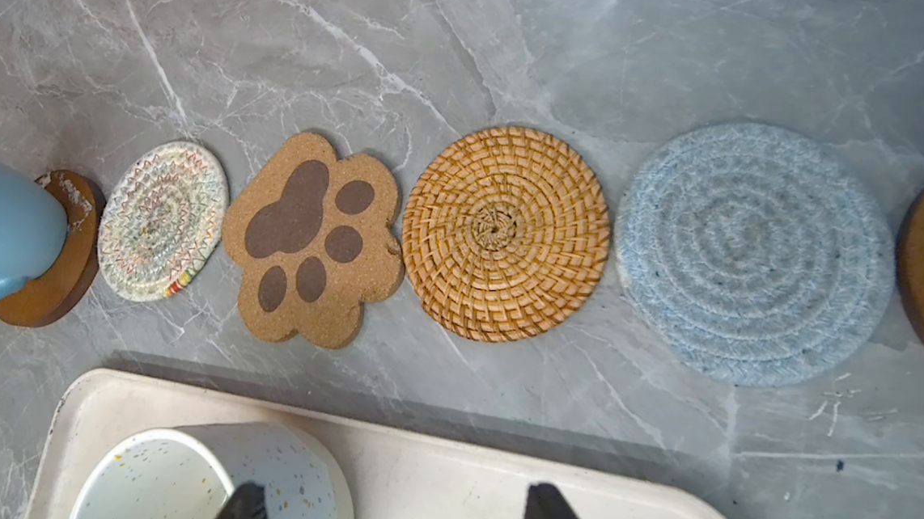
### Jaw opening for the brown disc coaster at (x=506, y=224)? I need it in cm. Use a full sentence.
The width of the brown disc coaster at (x=506, y=224) is 10.6 centimetres.

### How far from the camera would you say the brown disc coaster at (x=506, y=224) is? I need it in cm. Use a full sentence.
The brown disc coaster at (x=506, y=224) is at a depth of 28.0 centimetres.

